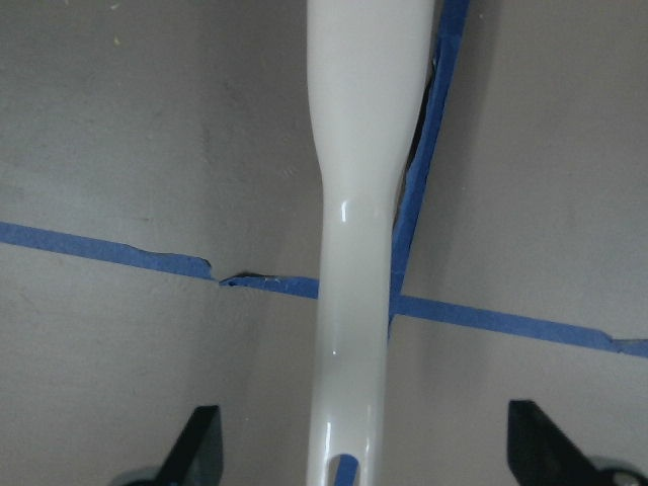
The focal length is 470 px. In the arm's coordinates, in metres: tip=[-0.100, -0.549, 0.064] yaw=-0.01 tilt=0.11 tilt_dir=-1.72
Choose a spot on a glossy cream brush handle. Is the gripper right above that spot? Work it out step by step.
Glossy cream brush handle: at (355, 253)
Where the gripper would land: (360, 413)
Offset right in the image ≈ -0.002 m
Offset up in the image ≈ 0.057 m
Image right, in the arm's axes = (cos(yaw), sin(yaw)) = (cos(-0.01), sin(-0.01)) = (1.000, -0.010)
Image up, in the arm's axes = (-sin(yaw), cos(yaw)) = (0.010, 1.000)
Move = offset right · image right + offset up · image up = -0.002 · (1.000, -0.010) + 0.057 · (0.010, 1.000) = (-0.001, 0.057) m
Target = tip + move = (-0.100, -0.549) + (-0.001, 0.057) = (-0.101, -0.492) m
Distance to move = √((-0.001)² + 0.057²) = 0.057 m
Lined up (within 0.02 m)? 0.057 ≥ 0.02, so no
